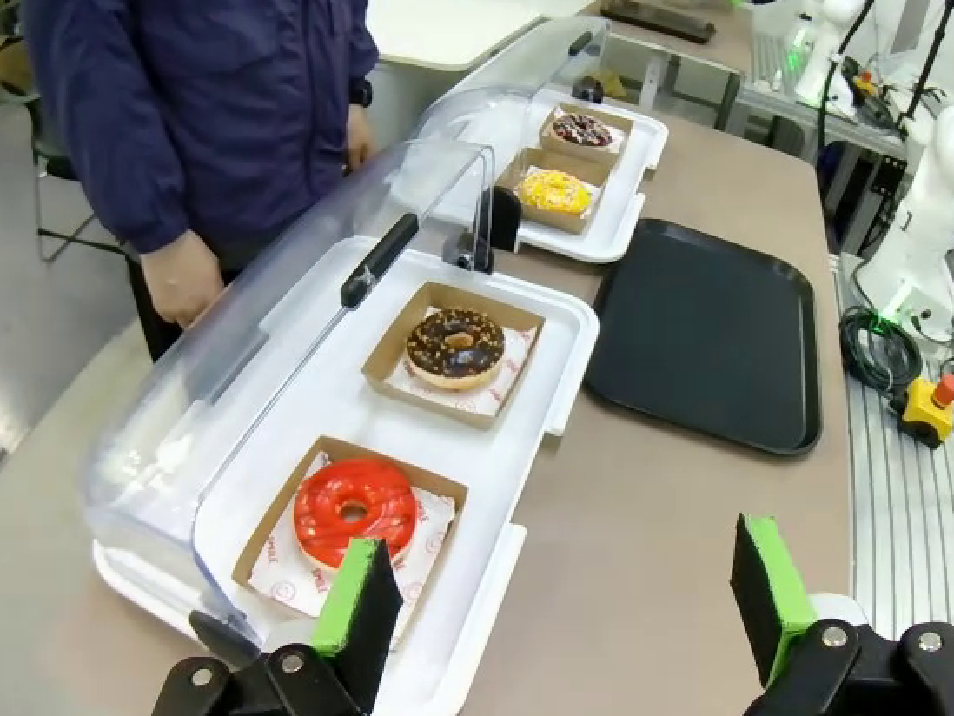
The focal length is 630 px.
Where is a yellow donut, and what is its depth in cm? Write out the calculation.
Location: (556, 192)
Opposite edges: (520, 185), (589, 197)
Apparent size = √((589 − 520)² + (197 − 185)²) = 70 px
Real size ≈ 9.0 cm
Depth = focal length × real size ÷ apparent size = 630 × 9.0 ÷ 70 = 81.0 cm
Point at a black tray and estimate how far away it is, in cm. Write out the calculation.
Location: (708, 348)
Opposite edges: (596, 299), (816, 369)
Apparent size = √((816 − 596)² + (369 − 299)²) = 231 px
Real size ≈ 26.9 cm
Depth = focal length × real size ÷ apparent size = 630 × 26.9 ÷ 231 = 73.4 cm
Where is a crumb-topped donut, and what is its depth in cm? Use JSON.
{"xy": [576, 127], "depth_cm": 90.9}
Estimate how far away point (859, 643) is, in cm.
9.4
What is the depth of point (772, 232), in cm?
88.7
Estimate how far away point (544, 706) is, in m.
0.398
